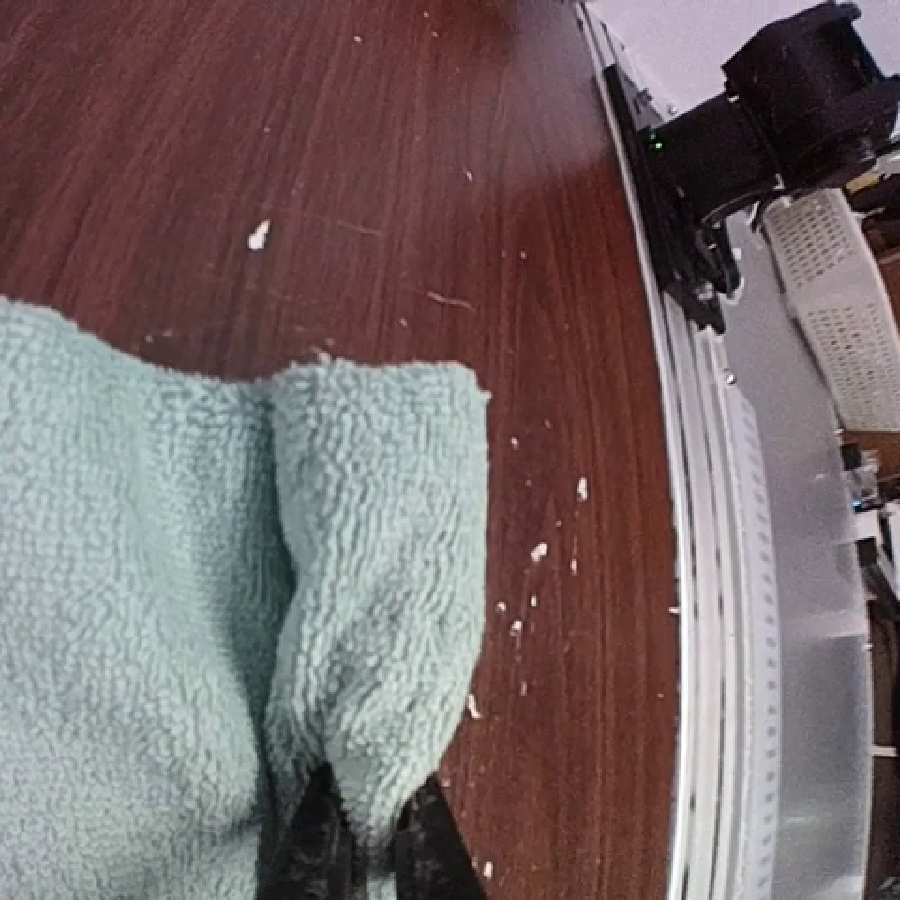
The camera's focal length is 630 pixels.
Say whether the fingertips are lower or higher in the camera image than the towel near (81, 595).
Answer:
lower
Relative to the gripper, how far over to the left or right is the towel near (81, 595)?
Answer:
left: 38 mm
